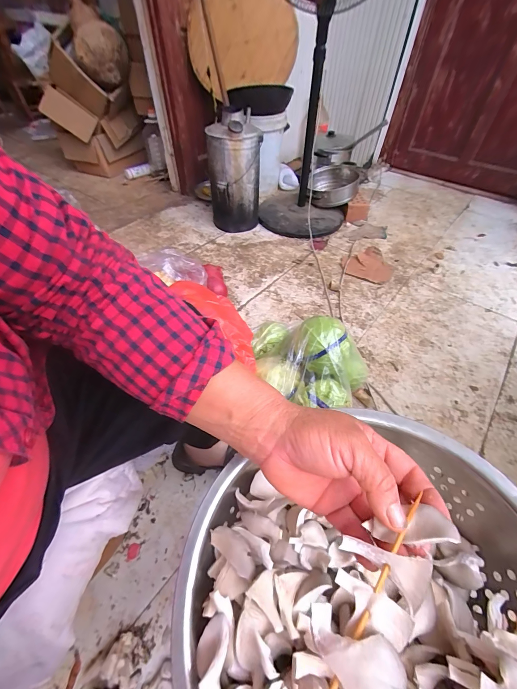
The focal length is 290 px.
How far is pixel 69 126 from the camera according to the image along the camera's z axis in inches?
55.93

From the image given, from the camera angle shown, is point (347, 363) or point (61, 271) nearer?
point (61, 271)

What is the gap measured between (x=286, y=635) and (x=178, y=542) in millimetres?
372

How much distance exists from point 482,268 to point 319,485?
4.221 ft

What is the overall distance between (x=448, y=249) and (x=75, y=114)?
5.853 feet

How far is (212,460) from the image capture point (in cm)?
61.5

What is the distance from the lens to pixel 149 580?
547 millimetres

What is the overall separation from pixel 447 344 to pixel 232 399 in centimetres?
91.6

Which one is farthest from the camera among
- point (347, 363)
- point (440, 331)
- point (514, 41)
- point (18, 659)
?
point (514, 41)

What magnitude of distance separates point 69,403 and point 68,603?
0.889 ft

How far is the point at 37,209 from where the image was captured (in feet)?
0.650

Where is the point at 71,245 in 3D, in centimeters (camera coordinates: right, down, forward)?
(-13.8, -7.3, 21.5)

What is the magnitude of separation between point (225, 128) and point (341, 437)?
45.63 inches

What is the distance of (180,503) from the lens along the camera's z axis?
0.627 metres

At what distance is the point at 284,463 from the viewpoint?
22.1cm

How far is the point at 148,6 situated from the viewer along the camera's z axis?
3.157ft

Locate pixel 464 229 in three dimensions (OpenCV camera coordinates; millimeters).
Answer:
(925, -514, 1308)

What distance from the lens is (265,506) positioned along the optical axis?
330 millimetres

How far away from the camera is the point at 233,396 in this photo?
23.5 cm

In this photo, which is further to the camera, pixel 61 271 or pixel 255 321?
pixel 255 321

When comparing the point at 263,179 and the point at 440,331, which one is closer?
the point at 440,331

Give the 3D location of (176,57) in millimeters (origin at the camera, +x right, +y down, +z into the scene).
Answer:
(-303, -1061, 1077)

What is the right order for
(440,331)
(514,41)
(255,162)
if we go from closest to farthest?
(440,331) → (255,162) → (514,41)
